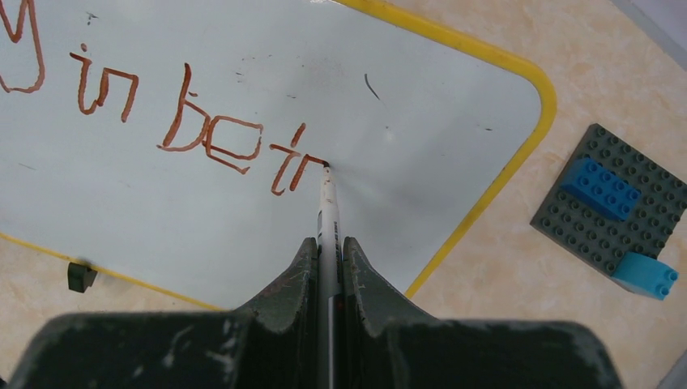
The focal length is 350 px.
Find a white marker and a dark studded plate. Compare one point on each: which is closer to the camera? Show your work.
White marker: pixel (328, 203), depth ~ 16.0 cm
Dark studded plate: pixel (585, 230), depth ~ 35.6 cm
Comparison: 16.0 < 35.6
Closer: white marker
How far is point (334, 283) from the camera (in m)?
0.107
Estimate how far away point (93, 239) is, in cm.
28.3
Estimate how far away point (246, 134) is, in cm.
18.2
